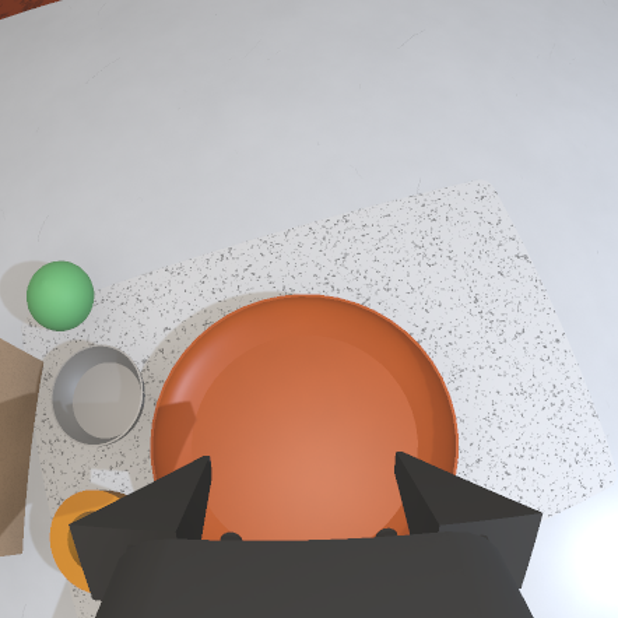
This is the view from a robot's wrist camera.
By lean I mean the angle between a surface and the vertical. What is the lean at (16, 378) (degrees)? 0
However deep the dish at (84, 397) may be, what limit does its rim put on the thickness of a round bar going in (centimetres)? 5.2
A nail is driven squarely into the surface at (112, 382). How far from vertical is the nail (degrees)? 0
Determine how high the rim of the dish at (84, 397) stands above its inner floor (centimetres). 1.4
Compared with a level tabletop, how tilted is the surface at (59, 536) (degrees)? 0
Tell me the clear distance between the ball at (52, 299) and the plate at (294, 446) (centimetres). 6.2
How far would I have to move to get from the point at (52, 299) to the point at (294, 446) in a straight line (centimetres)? 14.7
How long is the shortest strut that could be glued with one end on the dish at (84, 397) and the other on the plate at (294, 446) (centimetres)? 0.7
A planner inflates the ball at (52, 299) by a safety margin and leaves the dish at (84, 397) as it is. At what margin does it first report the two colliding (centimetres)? 1.6
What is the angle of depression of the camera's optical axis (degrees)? 69
